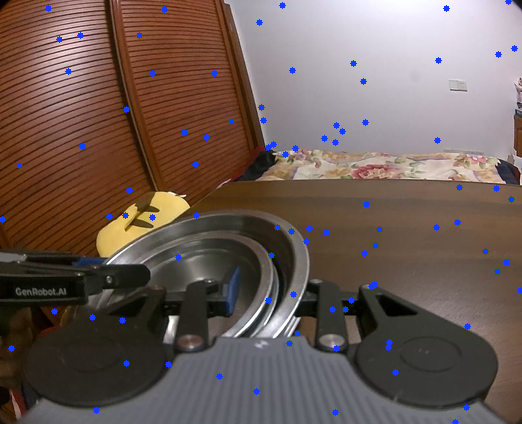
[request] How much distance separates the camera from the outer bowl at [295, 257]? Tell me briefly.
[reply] About 5.0 inches from the camera.
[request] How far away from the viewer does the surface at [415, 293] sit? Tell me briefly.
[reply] About 7.0 inches from the camera.
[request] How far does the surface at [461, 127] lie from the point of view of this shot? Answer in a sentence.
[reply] It's about 55.7 inches away.
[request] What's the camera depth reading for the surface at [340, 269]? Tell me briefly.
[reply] Around 9.3 inches.
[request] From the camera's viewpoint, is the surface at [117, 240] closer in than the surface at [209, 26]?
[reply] yes
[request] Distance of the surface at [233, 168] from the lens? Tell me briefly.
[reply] 52.0 inches.
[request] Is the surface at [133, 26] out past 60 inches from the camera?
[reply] no
